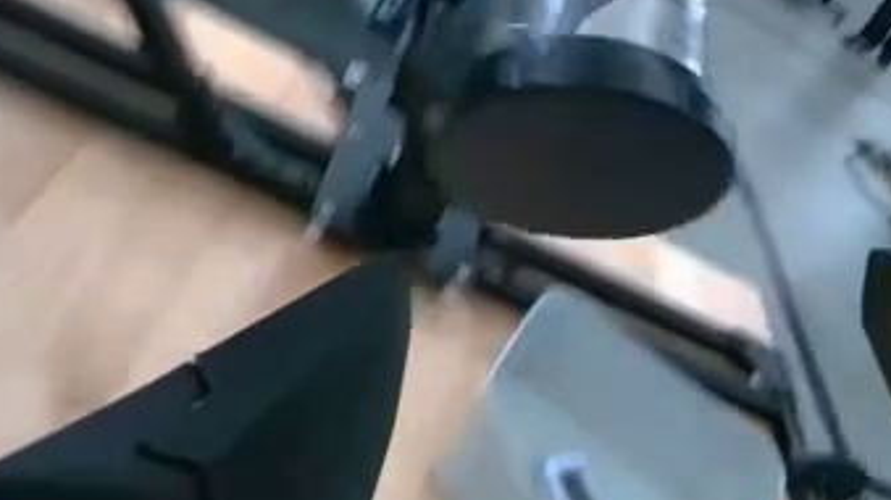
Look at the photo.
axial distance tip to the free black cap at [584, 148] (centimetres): 2.1
